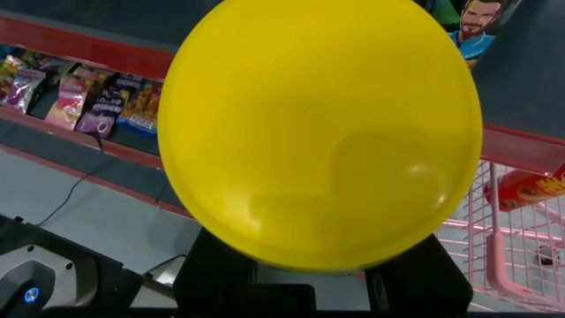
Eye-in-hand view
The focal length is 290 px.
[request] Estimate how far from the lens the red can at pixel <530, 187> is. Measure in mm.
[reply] 477 mm
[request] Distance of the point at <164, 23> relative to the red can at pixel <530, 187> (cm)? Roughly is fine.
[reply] 61 cm
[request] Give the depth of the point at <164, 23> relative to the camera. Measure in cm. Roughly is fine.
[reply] 38 cm
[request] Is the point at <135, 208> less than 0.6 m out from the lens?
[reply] no
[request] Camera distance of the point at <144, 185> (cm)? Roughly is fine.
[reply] 122 cm
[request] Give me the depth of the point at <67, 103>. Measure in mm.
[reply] 870 mm
